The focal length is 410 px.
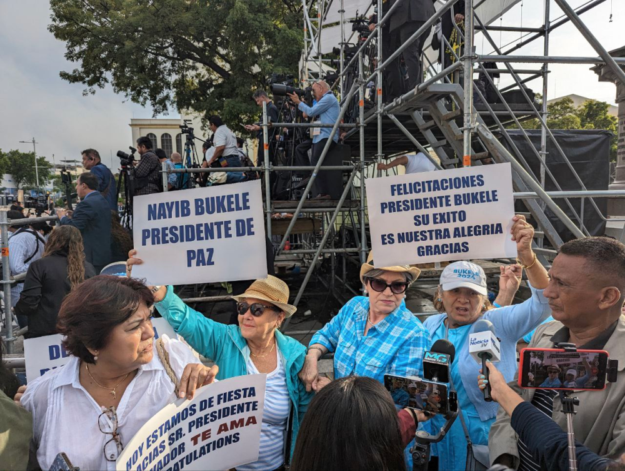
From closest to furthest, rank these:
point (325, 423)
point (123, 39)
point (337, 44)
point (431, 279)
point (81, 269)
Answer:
point (325, 423) → point (81, 269) → point (431, 279) → point (337, 44) → point (123, 39)

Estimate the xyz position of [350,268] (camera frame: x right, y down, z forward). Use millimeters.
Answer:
(906, 779, 9930)

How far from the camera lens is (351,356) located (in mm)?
2203

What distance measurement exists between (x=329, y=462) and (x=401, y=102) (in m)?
4.35

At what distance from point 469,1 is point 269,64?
12126 millimetres

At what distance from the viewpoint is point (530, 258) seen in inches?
81.8

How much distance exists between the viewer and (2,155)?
4772 cm

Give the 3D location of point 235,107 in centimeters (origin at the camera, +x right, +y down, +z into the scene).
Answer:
(-270, -450, 1461)

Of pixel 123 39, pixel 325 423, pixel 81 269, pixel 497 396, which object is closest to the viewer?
pixel 325 423

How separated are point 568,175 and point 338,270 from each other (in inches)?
206

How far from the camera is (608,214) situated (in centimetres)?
645

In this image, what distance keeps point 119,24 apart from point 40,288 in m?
14.3

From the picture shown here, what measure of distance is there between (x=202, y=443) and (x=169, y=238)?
3.92ft

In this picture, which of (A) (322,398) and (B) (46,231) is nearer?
(A) (322,398)

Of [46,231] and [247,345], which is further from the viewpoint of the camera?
[46,231]

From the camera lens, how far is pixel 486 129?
3289 mm

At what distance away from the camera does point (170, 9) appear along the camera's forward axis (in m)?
14.6

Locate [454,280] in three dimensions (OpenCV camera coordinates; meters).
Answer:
(0.77, 0.25, 2.26)

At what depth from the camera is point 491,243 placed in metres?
2.42

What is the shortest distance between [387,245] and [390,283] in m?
0.28

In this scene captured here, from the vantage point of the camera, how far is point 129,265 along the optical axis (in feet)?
7.78

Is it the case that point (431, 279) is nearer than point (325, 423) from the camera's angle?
No

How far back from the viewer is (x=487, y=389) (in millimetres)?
1590
